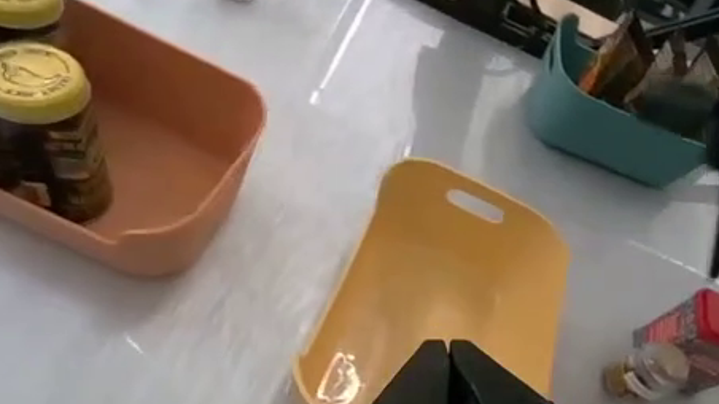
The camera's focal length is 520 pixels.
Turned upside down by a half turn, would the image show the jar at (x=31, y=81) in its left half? no
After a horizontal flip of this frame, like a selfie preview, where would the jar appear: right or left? right
